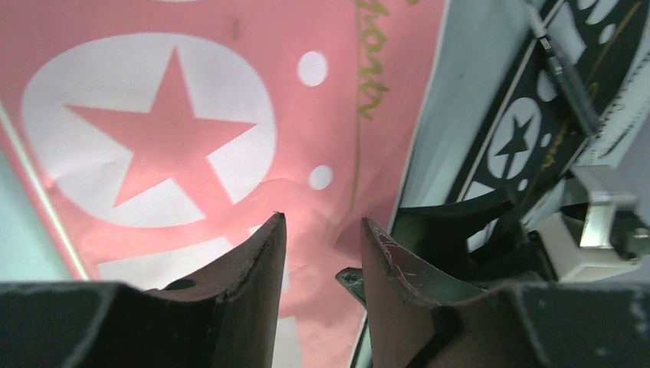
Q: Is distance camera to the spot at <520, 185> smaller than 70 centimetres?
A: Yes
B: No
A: A
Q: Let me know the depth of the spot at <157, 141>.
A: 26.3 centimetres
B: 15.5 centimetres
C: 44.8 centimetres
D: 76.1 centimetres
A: B
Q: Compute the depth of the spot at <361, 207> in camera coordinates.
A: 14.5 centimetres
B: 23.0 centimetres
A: B
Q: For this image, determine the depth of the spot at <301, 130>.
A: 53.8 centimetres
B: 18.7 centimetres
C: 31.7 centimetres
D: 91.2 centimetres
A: B
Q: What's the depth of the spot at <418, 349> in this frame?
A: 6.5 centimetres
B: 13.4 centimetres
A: A
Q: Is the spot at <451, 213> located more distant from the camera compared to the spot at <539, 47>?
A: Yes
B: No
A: B
